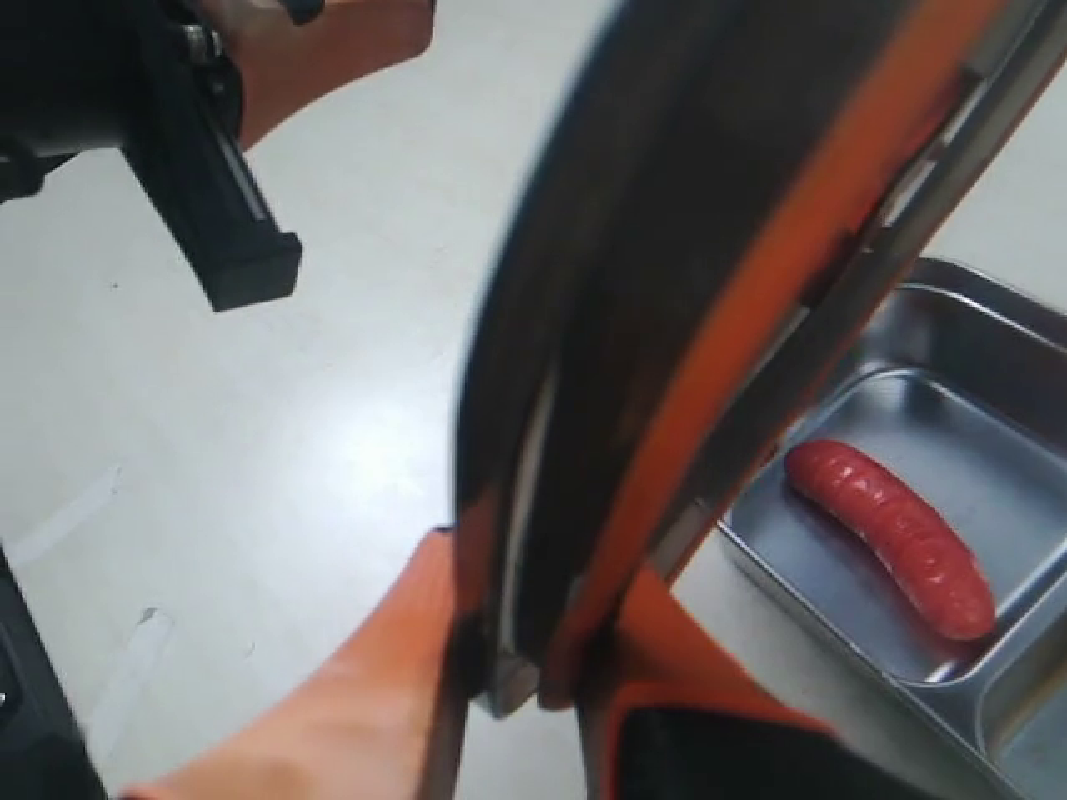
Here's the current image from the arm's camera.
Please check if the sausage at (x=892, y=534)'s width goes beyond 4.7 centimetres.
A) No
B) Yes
A
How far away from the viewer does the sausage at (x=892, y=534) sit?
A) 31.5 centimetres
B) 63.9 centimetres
A
